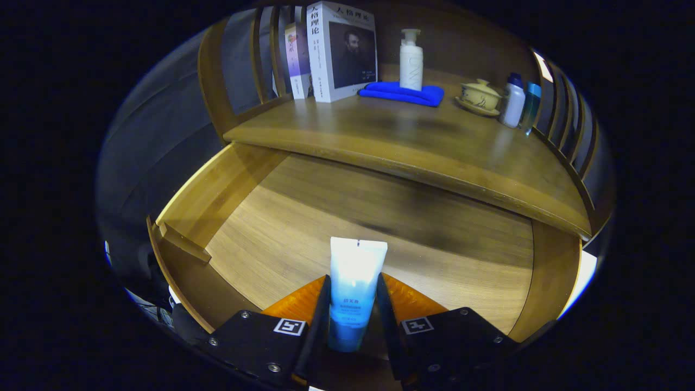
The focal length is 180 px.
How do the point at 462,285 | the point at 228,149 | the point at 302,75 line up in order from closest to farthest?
the point at 462,285 < the point at 228,149 < the point at 302,75

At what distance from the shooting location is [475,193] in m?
0.11

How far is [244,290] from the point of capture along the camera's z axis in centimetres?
16.4

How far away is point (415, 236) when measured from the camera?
206 mm

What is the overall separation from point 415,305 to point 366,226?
144mm

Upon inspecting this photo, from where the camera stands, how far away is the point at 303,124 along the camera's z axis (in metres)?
0.19

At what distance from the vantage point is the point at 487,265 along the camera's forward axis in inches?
6.61

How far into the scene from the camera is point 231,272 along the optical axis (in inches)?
7.01

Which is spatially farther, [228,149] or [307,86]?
[307,86]

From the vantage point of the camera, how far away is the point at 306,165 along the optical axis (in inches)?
12.03

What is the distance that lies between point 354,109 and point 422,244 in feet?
0.72

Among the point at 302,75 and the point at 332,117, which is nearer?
the point at 332,117

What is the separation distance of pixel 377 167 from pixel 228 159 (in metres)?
0.23

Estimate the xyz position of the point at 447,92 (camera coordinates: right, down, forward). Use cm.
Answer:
(22.4, -29.8, 29.4)

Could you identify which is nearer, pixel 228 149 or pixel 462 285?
pixel 462 285

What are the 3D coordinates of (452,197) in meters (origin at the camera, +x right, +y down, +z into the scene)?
(0.151, -0.008, 0.241)

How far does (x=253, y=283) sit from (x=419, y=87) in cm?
44.5

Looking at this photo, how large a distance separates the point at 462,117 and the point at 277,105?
32.8cm

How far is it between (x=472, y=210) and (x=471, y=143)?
0.13 meters

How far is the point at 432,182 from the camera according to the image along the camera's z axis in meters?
0.12

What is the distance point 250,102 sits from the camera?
0.732 ft

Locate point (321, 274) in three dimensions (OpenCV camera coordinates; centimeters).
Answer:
(-3.5, 9.2, 18.2)

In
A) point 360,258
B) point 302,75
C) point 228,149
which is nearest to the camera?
point 360,258
